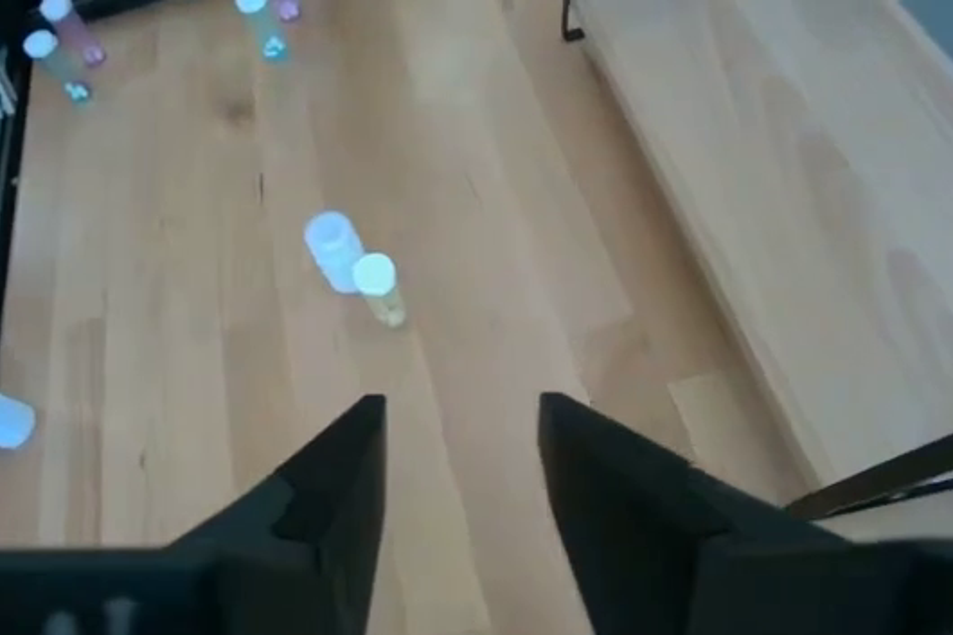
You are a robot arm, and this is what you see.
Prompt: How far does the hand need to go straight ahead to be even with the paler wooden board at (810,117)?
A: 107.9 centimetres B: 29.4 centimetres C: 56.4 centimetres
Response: B

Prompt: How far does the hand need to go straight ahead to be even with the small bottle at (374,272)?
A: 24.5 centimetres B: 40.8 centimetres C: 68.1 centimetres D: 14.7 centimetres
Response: A

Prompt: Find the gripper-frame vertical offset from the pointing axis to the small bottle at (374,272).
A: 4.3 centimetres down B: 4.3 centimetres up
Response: A

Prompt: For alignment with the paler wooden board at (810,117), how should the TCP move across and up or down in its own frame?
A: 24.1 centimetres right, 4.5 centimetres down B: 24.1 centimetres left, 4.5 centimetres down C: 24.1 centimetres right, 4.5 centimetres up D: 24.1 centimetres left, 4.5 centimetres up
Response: C

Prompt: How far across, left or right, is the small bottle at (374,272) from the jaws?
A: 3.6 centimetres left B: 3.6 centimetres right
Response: A

